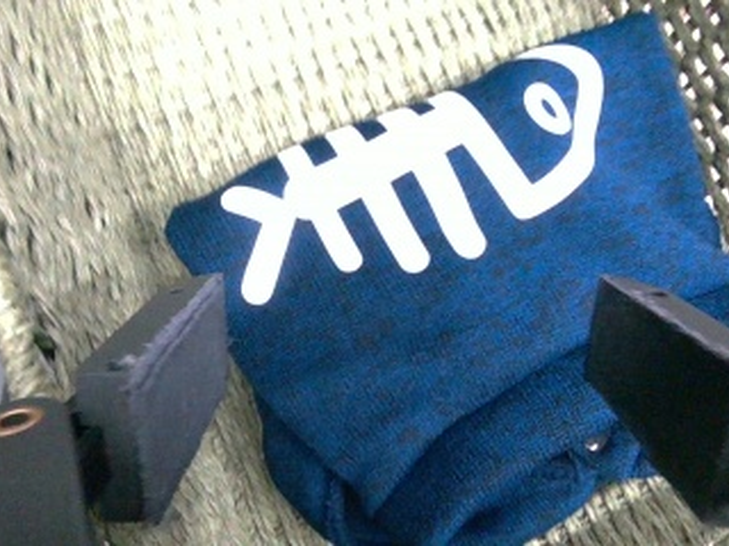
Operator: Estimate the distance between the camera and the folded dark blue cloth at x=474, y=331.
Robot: 16.0 centimeters.
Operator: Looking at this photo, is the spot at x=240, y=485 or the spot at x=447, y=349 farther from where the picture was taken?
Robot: The spot at x=240, y=485.
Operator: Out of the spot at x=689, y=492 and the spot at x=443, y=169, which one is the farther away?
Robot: The spot at x=443, y=169.
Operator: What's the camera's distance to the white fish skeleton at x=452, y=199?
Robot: 16.4 centimeters.
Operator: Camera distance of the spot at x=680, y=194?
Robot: 19.2 centimeters.
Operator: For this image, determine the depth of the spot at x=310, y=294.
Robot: 16.4 centimeters.
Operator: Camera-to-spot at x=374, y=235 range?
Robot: 16.3 centimeters.
